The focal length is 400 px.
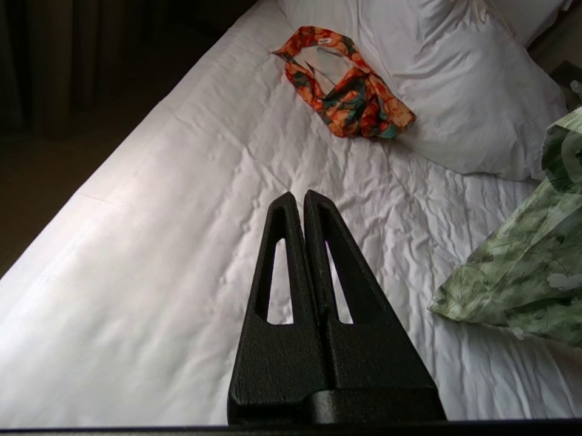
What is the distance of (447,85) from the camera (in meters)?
1.113

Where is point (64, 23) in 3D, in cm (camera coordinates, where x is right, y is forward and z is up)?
(-60.1, 100.0, 51.6)

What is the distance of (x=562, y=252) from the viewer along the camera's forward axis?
562mm

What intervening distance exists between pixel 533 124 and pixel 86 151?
1.451 m

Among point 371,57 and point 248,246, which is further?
point 371,57

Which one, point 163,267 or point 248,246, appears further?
point 248,246

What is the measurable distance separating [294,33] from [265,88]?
252mm

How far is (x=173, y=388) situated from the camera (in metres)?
0.535

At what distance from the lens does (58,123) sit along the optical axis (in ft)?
4.093

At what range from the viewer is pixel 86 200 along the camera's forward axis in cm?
63.9

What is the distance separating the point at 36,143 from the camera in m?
1.295

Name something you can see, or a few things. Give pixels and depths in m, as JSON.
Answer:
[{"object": "pillow", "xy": [459, 79], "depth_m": 1.104}, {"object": "orange patterned garment", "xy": [349, 97], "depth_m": 1.071}]

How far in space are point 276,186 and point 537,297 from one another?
517 mm

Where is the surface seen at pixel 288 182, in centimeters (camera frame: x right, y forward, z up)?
(-0.9, 89.1, 8.0)

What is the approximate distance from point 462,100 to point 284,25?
0.602 meters

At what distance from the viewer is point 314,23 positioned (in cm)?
123.2

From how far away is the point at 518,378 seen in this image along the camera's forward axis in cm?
81.5

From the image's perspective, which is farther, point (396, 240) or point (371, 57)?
point (371, 57)
